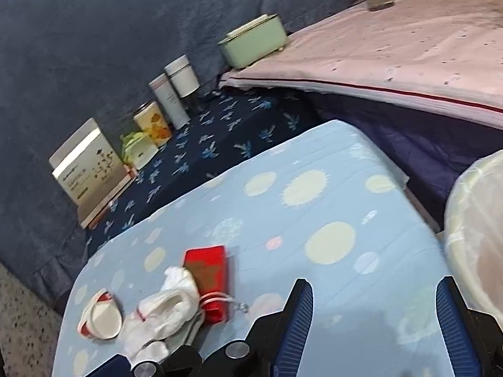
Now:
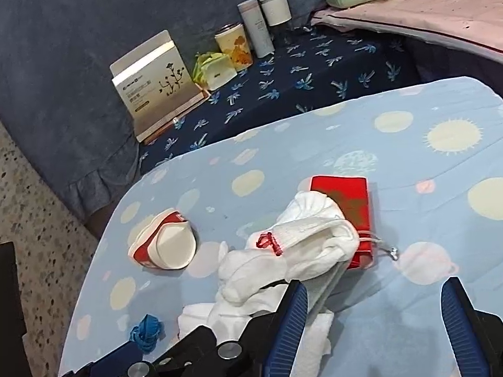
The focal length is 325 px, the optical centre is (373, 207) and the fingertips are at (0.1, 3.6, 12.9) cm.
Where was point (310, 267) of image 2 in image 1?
[163, 329]
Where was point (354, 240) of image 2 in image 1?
[189, 303]
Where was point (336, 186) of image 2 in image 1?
[202, 257]
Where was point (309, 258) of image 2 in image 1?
[163, 321]
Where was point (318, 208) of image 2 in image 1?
[178, 279]
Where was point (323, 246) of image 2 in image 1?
[171, 311]
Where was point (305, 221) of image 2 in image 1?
[160, 293]
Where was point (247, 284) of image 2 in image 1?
[135, 344]
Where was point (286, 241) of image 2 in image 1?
[146, 311]
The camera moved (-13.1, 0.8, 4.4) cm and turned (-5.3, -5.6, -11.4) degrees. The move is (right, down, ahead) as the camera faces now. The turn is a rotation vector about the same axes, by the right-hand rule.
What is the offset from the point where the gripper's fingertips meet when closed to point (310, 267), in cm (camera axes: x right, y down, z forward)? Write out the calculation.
In image 1: (163, 329)
Lens distortion: too large to triangulate
Depth by eye ≈ 20.4 cm
Right of the camera ≈ -4.1 cm
Down from the camera ≈ 3.9 cm
Offset = (right, down, depth) - fingertips = (-4.1, 3.9, 20.4) - (0.1, 3.6, 12.9) = (-4.2, 0.3, 7.5) cm
Between the fingers? no
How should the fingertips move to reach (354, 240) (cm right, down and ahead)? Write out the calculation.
In image 1: (189, 303)
Lens distortion: too large to triangulate
Depth by eye ≈ 20.9 cm
Right of the camera = (x - centre x) · depth / focal length = (354 - 373) · 20.9 / 325 = -1.2 cm
Down from the camera = (y - centre y) · depth / focal length = (240 - 207) · 20.9 / 325 = 2.1 cm
Offset = (right, down, depth) - fingertips = (-1.2, 2.1, 20.9) - (0.1, 3.6, 12.9) = (-1.3, -1.5, 8.0) cm
Between the fingers? no
